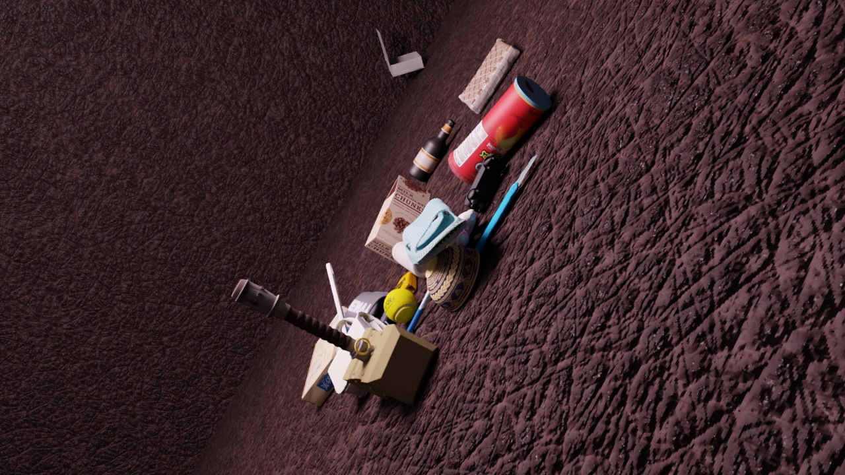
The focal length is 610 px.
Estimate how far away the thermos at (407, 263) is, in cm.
129.4
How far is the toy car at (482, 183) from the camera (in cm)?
112.6
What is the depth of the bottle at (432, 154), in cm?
164.5
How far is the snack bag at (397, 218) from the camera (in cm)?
149.7
